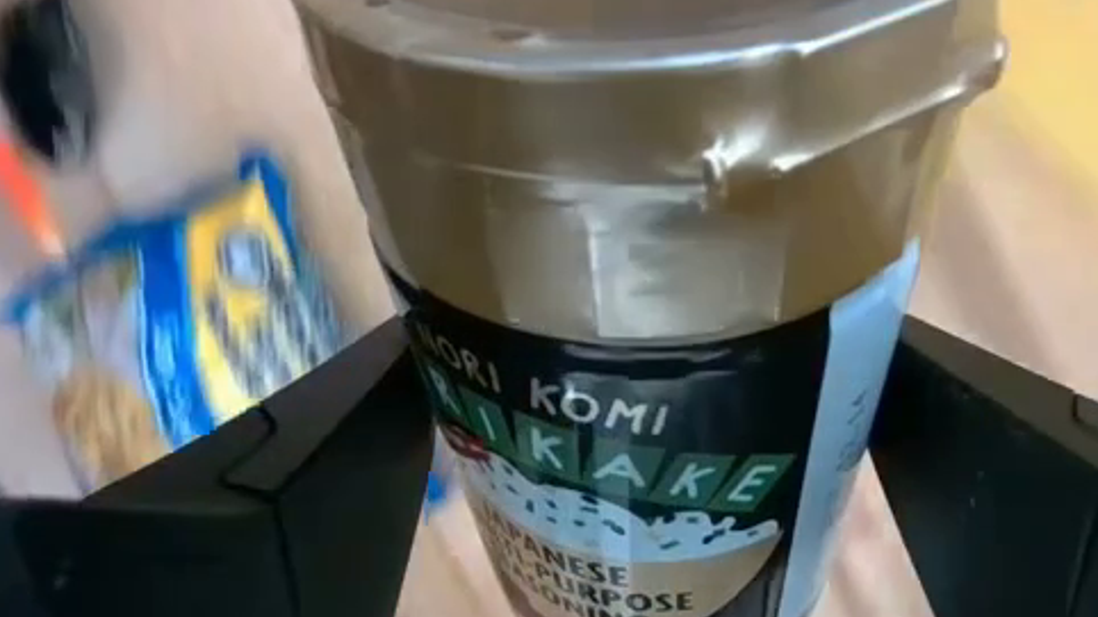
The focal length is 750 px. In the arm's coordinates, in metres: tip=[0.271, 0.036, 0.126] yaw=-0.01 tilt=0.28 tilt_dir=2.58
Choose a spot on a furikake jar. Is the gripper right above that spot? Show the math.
Furikake jar: pixel (648, 206)
Going straight down, the gripper lands at: (660, 346)
Gap right in the image ≈ 0.007 m
Gap up in the image ≈ 0.032 m
Image right, in the arm's axes = (cos(yaw), sin(yaw)) = (cos(-0.01), sin(-0.01)) = (1.000, -0.010)
Image up, in the arm's axes = (-sin(yaw), cos(yaw)) = (0.010, 1.000)
Move = gap right × image right + gap up × image up = 0.007 × (1.000, -0.010) + 0.032 × (0.010, 1.000) = (0.007, 0.032) m
Target = tip + move = (0.271, 0.036) + (0.007, 0.032) = (0.278, 0.068) m
Length of the move = √(0.007² + 0.032²) = 0.033 m
Lined up (within 0.02 m)? 0.033 ≥ 0.02, so no
